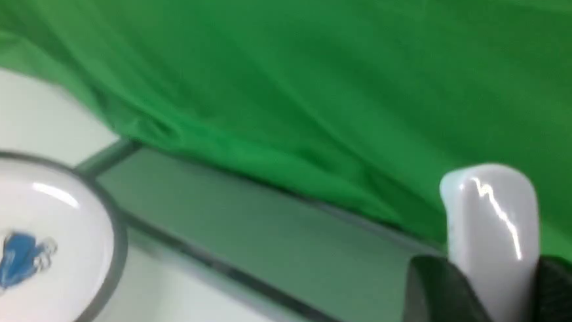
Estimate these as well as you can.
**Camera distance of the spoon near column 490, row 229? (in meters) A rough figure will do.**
Roughly 0.11 meters.

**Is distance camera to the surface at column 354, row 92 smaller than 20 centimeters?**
nope

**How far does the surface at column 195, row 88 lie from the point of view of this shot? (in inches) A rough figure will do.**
Its depth is about 18 inches.

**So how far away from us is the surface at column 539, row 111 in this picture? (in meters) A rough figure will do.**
I'd estimate 0.34 meters.

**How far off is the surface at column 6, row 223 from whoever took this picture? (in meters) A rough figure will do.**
Roughly 0.36 meters.

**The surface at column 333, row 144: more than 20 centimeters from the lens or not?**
yep

